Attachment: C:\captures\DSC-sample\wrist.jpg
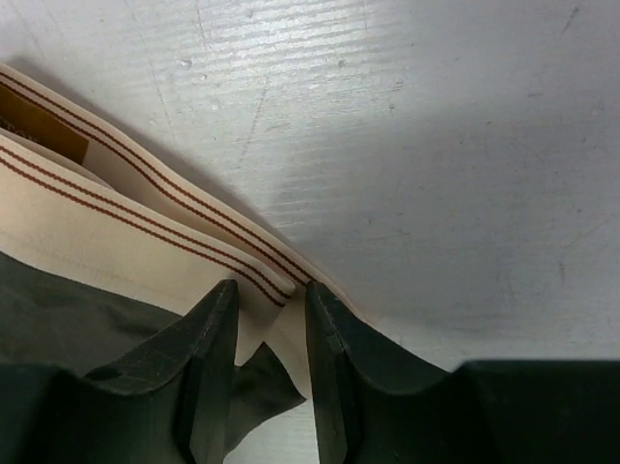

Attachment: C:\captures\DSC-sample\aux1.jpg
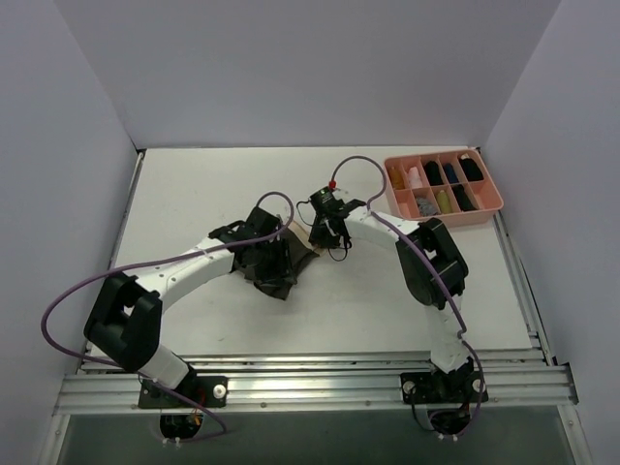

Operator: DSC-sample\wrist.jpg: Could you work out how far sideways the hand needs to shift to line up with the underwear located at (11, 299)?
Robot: Left by 4 in.
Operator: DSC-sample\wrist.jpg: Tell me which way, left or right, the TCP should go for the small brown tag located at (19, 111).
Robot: Left.
